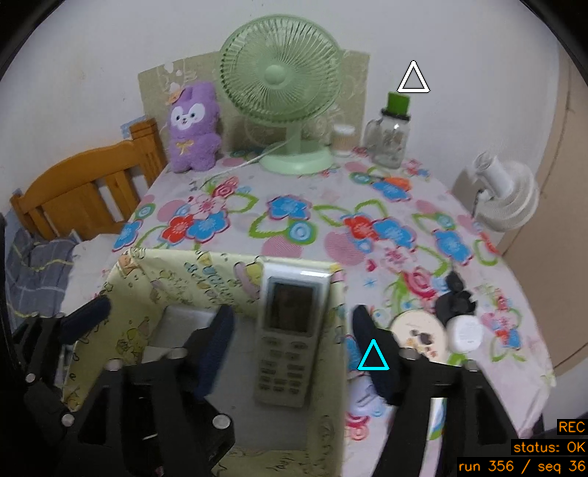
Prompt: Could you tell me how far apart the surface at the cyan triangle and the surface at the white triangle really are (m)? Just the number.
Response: 0.690

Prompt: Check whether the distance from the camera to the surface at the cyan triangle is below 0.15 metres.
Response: Yes.

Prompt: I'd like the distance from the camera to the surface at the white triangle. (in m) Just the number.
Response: 0.415

